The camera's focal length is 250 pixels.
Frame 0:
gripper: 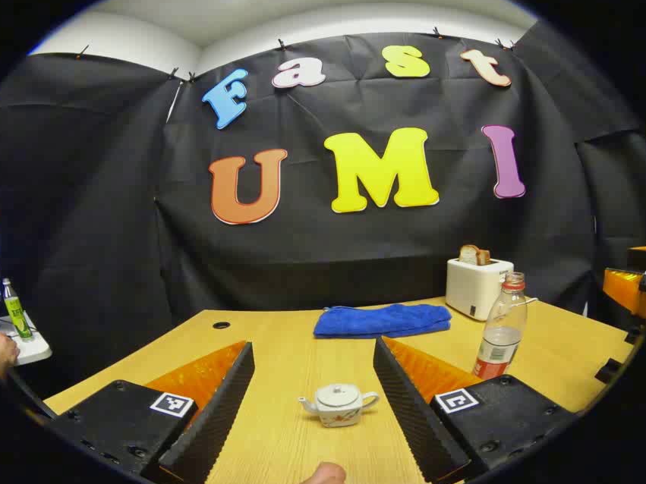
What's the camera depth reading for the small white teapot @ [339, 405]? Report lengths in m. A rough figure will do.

Estimated at 0.21 m.

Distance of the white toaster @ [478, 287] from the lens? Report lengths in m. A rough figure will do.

Close to 0.48 m.

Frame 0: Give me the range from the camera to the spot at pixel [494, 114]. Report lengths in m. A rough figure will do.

0.58 m or so.

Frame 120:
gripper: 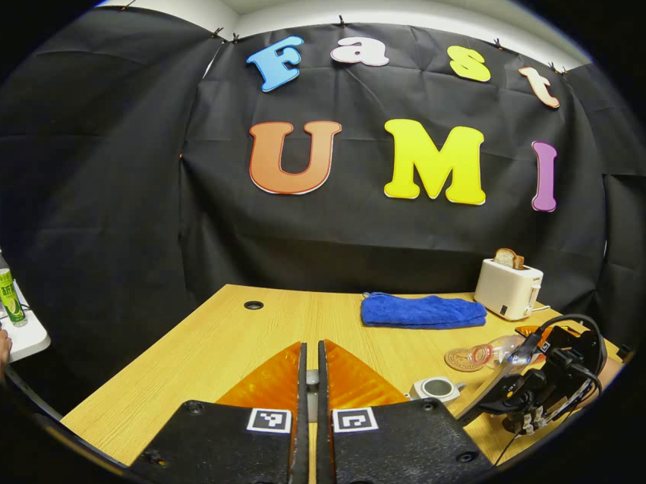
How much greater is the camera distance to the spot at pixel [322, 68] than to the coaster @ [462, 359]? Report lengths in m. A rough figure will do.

The spot at pixel [322, 68] is 0.32 m farther back.

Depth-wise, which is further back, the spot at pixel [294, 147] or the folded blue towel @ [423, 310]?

The more distant is the spot at pixel [294, 147].

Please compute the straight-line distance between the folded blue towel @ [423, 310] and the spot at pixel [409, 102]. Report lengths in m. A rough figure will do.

0.73 m

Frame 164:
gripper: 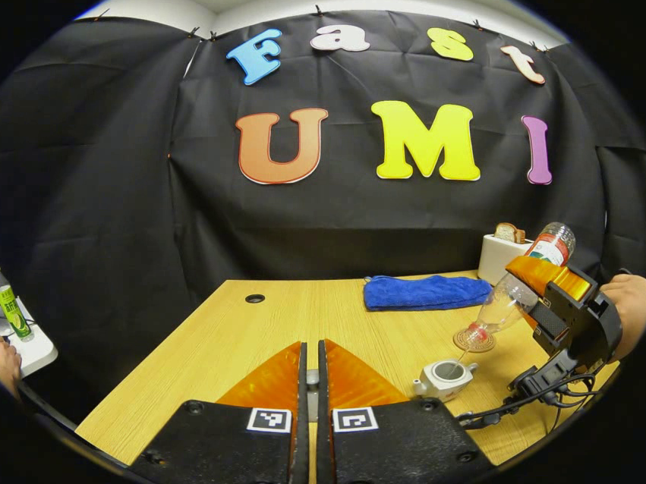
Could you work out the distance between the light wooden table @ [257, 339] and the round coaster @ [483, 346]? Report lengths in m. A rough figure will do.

Roughly 0.42 m in a straight line.

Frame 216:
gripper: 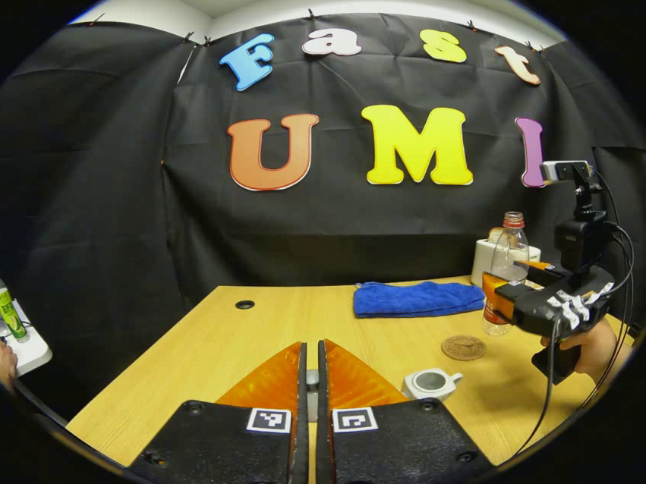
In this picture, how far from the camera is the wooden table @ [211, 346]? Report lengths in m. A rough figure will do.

Maybe 0.38 m.

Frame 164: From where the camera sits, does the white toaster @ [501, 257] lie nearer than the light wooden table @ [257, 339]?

no

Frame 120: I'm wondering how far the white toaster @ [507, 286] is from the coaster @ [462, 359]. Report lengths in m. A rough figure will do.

I'd say 0.30 m.

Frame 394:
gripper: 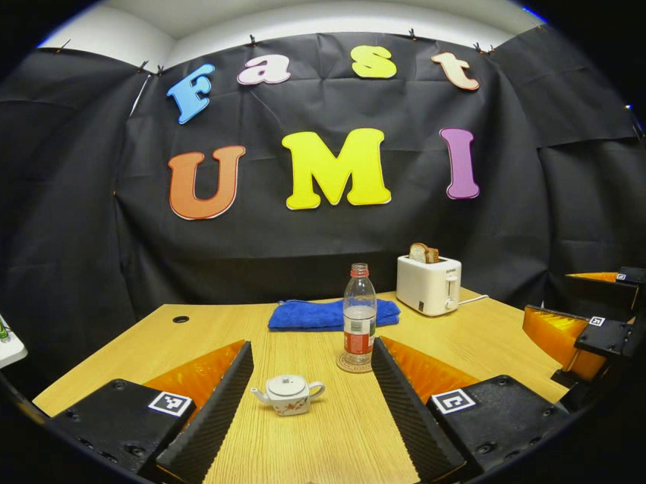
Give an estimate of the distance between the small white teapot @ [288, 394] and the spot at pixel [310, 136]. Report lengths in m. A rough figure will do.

I get 0.78 m.

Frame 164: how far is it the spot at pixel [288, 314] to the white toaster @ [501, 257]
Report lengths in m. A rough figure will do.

0.60 m or so.

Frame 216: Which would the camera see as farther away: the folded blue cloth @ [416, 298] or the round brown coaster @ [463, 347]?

It's the folded blue cloth.

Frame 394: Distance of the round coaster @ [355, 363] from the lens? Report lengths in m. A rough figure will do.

I'd say 0.39 m.

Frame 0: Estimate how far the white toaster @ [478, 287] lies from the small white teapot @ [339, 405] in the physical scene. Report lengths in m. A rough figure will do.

Straight line: 0.45 m.

